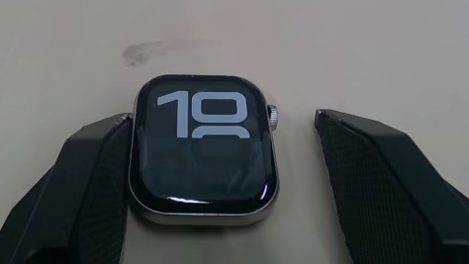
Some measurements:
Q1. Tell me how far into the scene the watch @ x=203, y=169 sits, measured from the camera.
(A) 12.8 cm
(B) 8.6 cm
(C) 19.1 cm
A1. B

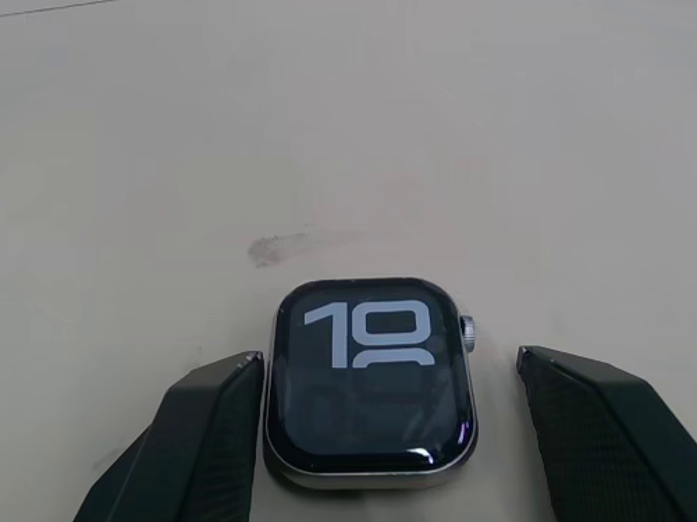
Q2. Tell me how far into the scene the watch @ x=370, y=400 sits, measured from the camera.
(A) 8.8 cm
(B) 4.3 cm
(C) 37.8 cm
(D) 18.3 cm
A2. A

